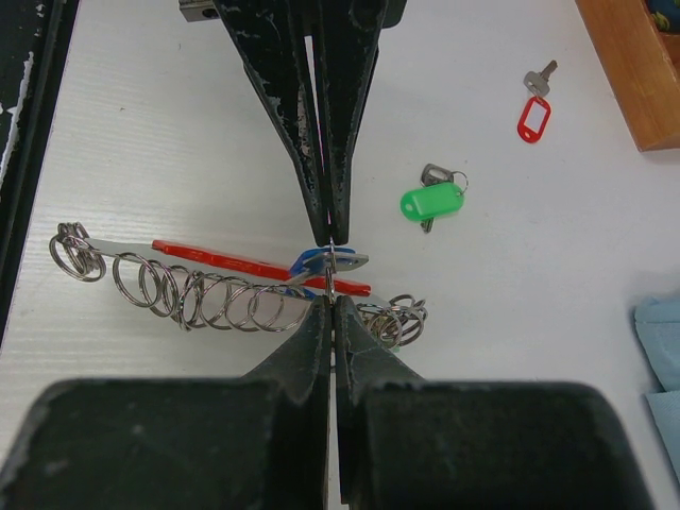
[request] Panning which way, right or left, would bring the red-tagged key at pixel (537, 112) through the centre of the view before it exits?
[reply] right
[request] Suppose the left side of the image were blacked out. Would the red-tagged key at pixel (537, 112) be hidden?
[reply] no
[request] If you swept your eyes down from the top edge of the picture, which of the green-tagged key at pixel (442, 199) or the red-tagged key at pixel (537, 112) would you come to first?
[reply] the red-tagged key
